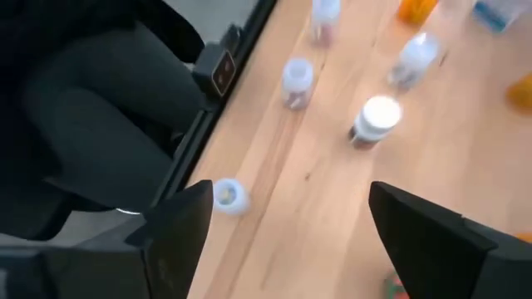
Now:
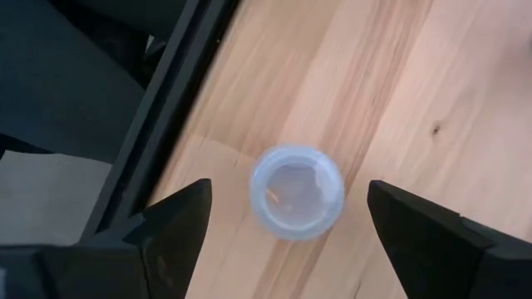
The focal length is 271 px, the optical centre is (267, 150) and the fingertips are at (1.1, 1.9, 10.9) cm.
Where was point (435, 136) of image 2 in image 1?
[306, 181]
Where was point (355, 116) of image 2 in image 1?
[268, 173]
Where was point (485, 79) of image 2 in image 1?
[328, 152]
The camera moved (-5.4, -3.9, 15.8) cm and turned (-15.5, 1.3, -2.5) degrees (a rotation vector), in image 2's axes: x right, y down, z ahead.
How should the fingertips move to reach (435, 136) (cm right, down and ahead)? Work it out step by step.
In image 1: (306, 181)
Lens distortion: small
Without the rotation = (306, 181) rotated by (15.5, -1.3, 2.5) degrees = (300, 109)
Parallax in x = 300 − 435 = -135 px
Pixels from centre = 300 − 267 = 33 px
Depth = (focal length × move right − pixels from centre × move ahead) ÷ parallax = (271 × (-5.4) − 33 × 15.8) ÷ (-135) = (-1463.4 − 521.4) ÷ (-135) = -1984.8 ÷ (-135) = 14.7 cm
Right of the camera = (x − centre x) × depth ÷ focal length = (435 − 267) × 14.7 ÷ 271 = 9.1 cm
Down from the camera = (y − centre y) × depth ÷ focal length = (136 − 150) × 14.7 ÷ 271 = -0.8 cm
Offset = (right, down, depth) − fingertips = (9.1, -0.8, 14.7) − (1.1, 1.9, 10.9) = (8.0, -2.7, 3.8) cm
Between the fingers? no
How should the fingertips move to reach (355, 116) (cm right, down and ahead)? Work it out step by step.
In image 1: (268, 173)
Lens distortion: small
Without the rotation = (268, 173) rotated by (15.5, -1.3, 2.5) degrees = (262, 99)
Parallax in x = 262 − 355 = -93 px
Pixels from centre = 262 − 267 = -5 px
Depth = (focal length × move right − pixels from centre × move ahead) ÷ parallax = (271 × (-5.4) − (-5) × 15.8) ÷ (-93) = (-1463.4 − (-79)) ÷ (-93) = -1384.4 ÷ (-93) = 14.9 cm
Right of the camera = (x − centre x) × depth ÷ focal length = (355 − 267) × 14.9 ÷ 271 = 4.8 cm
Down from the camera = (y − centre y) × depth ÷ focal length = (116 − 150) × 14.9 ÷ 271 = -1.9 cm
Offset = (right, down, depth) − fingertips = (4.8, -1.9, 14.9) − (1.1, 1.9, 10.9) = (3.7, -3.8, 4.0) cm
Between the fingers? no
